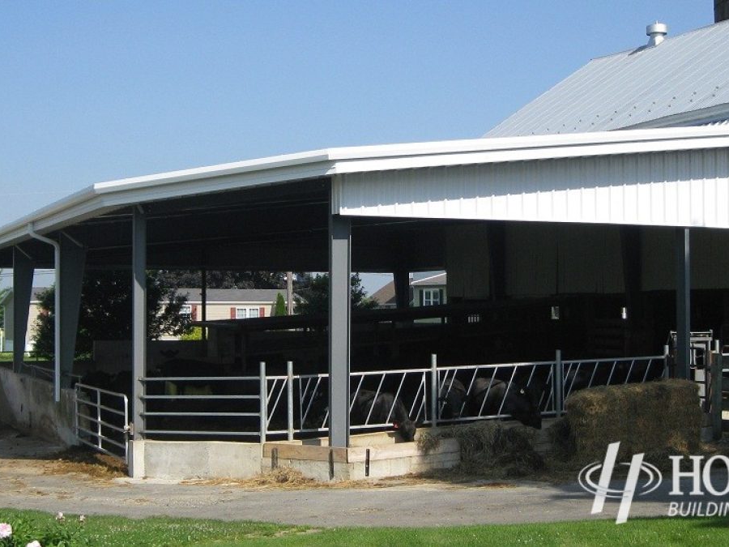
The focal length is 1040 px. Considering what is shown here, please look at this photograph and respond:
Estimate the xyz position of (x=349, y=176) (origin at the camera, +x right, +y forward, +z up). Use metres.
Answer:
(-0.17, 11.83, 1.10)

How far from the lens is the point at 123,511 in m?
10.9

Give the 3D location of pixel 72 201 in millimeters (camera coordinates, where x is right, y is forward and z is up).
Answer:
(-3973, 14294, 981)

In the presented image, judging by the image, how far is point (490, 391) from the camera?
13.9 m

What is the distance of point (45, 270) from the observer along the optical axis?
27489 millimetres

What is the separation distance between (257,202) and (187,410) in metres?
4.23

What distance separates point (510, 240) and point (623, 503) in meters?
13.8

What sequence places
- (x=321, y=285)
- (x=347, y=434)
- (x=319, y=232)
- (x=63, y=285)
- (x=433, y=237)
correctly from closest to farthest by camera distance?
(x=347, y=434) < (x=63, y=285) < (x=319, y=232) < (x=433, y=237) < (x=321, y=285)

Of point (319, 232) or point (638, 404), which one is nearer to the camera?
point (638, 404)

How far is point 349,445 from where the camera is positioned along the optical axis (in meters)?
12.1

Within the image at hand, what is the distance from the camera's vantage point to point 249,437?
48.7 feet

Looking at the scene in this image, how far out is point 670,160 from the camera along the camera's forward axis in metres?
13.1

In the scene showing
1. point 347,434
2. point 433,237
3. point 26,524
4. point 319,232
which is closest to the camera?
point 26,524

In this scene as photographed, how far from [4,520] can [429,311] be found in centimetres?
1261

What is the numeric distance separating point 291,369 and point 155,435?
3244 mm

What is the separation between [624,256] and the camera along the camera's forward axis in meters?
19.6

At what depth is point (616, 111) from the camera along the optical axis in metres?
24.9

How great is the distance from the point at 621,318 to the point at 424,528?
12380mm

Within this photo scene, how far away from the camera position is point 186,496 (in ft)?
38.6

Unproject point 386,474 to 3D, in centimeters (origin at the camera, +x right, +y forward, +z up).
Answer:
(26, 1214, -234)

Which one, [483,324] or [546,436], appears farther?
[483,324]

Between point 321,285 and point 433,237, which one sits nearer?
point 433,237

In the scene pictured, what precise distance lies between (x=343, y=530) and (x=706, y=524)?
3.02 m
